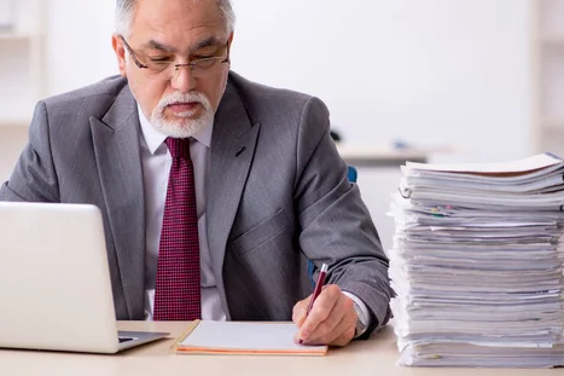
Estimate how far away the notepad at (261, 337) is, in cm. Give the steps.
Edges: (176, 343), (327, 346)
True size ≈ 23.6 cm
Apparent size = √((327 - 176)² + (346 - 343)²) = 151 px
Focal length ≈ 1050 px
Depth = focal length · true size / apparent size = 1050 · 23.6 / 151 = 164.1 cm
